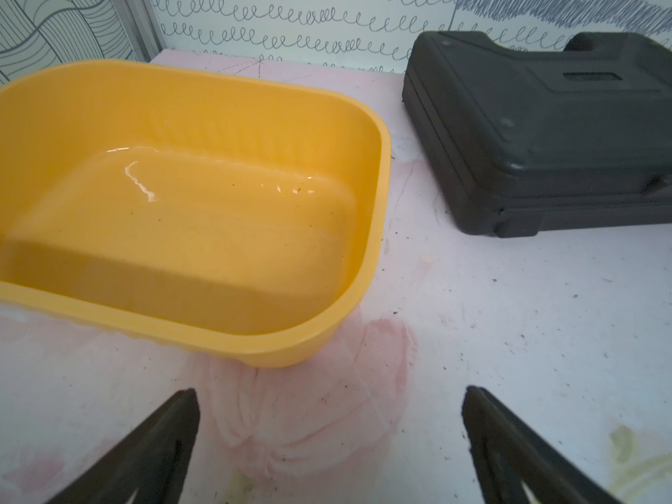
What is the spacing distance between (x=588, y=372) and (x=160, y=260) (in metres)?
0.26

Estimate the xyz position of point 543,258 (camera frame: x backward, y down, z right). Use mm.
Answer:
(-201, 4, 145)

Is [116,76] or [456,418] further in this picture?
[116,76]

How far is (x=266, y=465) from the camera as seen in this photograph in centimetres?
12.9

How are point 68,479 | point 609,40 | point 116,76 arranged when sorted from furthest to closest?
point 609,40 → point 116,76 → point 68,479

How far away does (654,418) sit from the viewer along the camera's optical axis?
148mm

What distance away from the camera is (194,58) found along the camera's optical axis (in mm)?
345

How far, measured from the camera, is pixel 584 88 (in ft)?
0.68

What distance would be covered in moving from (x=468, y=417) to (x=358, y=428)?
61 mm

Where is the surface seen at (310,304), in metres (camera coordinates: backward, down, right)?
(-0.173, 0.030, -0.016)

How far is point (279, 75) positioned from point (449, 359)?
0.33 meters

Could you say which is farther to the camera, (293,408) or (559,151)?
(559,151)

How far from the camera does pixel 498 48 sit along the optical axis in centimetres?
24.1

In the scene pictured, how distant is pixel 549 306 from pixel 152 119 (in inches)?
12.19

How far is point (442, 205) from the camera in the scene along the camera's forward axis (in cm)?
22.6

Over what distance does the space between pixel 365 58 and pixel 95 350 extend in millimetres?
403

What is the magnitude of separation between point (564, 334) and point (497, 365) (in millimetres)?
49

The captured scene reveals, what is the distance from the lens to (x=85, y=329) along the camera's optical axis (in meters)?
0.16

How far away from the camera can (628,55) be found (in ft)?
0.80

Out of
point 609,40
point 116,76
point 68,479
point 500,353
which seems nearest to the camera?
point 68,479

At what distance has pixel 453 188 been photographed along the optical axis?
0.21 meters

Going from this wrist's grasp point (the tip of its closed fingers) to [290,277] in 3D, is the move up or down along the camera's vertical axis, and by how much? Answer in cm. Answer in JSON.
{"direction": "up", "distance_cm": 3.3}

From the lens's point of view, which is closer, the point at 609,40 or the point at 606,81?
the point at 606,81

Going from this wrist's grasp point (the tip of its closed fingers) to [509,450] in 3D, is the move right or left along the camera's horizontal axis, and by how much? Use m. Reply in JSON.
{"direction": "right", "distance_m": 0.046}

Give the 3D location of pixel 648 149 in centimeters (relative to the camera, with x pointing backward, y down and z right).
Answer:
(-16.8, -5.6, 18.3)

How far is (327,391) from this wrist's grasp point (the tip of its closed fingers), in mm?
54

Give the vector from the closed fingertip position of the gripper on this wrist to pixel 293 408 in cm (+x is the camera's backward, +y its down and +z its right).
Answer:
(-4.6, 2.4, -2.0)
